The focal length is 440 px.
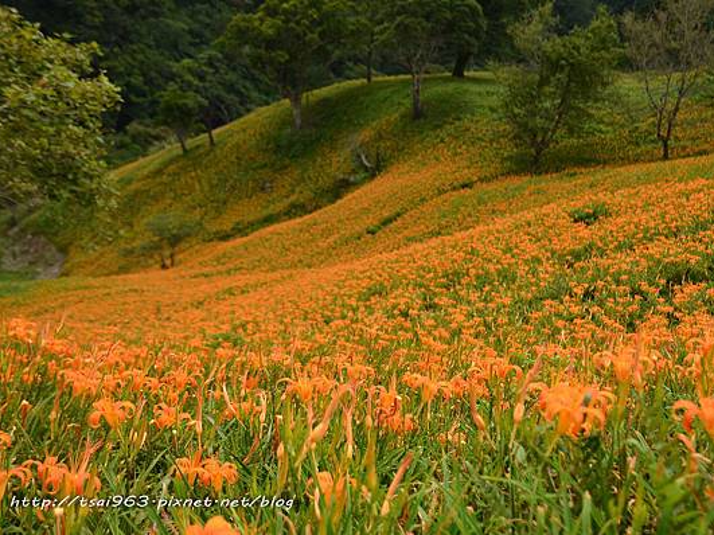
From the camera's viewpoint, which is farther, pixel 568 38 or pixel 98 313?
pixel 568 38

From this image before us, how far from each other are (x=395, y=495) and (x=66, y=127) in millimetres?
8392

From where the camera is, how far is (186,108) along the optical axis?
41866mm

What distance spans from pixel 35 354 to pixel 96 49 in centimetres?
737

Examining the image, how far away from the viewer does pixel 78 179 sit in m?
8.04

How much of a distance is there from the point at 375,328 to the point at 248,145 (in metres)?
37.6

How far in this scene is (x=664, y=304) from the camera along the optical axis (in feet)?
19.9

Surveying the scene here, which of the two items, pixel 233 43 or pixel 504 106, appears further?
pixel 233 43

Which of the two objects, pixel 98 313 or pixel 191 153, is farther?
pixel 191 153

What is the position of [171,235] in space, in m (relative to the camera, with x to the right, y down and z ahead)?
(-12.22, -2.09, 29.22)

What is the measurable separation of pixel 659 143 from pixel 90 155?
22.9 metres

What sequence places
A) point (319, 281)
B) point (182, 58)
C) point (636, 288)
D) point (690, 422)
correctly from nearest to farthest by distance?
point (690, 422) → point (636, 288) → point (319, 281) → point (182, 58)

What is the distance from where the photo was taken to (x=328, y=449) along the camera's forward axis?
1.43m

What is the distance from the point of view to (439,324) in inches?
265

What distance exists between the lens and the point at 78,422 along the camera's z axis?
77.1 inches

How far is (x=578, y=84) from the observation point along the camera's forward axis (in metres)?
20.5

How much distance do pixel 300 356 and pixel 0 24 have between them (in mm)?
7795

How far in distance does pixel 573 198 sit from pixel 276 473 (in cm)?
1470

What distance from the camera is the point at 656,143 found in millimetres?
20320

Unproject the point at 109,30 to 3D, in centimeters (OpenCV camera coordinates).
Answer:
(-3959, -3805, 7128)

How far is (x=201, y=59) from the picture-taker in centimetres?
7288

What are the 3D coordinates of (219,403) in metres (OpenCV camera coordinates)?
(-0.69, 0.68, 2.21)

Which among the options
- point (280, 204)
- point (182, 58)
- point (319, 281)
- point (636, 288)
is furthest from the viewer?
point (182, 58)
